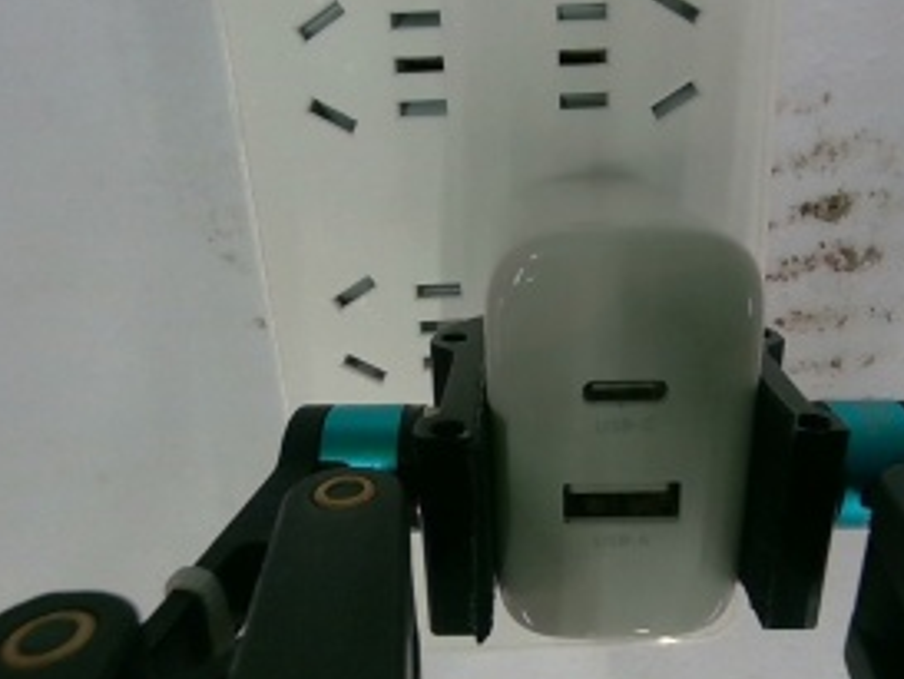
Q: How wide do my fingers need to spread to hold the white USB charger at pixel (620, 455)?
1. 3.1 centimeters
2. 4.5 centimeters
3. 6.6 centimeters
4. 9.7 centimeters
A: 1
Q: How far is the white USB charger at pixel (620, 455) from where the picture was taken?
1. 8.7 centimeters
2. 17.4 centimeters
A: 1
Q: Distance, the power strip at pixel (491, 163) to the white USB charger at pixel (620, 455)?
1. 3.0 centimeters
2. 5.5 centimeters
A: 2
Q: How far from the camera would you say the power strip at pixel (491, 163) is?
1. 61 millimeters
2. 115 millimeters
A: 2
